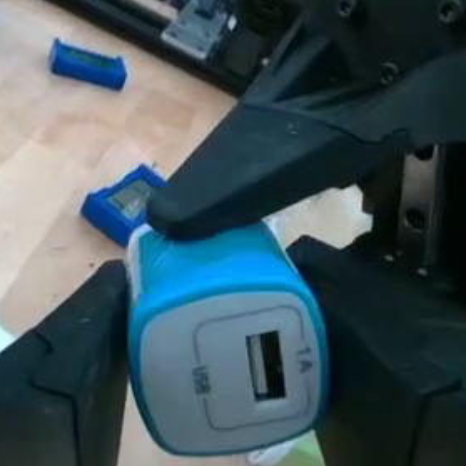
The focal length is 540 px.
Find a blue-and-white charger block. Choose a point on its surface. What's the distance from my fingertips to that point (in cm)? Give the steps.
Where the fingertips would meet: at (206, 280), depth ≈ 11.0 cm
Blue-and-white charger block: at (222, 334), depth ≈ 7.6 cm
Forward = object depth - fingertip depth = 7.6 - 11.0 = -3.4 cm
Right of the fingertips ≈ -0.1 cm
Down from the fingertips ≈ 0.2 cm
Total distance = √(forward² + right² + down²) = √((-3.4)² + (-0.1)² + 0.2²) = 3.4 cm
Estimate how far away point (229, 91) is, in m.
0.546
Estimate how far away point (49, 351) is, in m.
0.068
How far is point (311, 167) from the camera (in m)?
0.093
